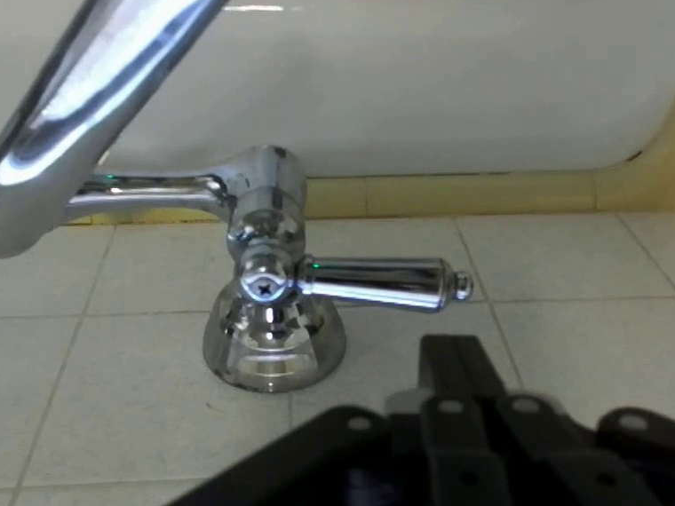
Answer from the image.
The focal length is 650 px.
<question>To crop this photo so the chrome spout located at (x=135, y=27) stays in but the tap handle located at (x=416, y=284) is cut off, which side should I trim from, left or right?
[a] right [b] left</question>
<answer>[a] right</answer>
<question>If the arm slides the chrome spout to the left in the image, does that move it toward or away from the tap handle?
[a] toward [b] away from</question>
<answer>[b] away from</answer>
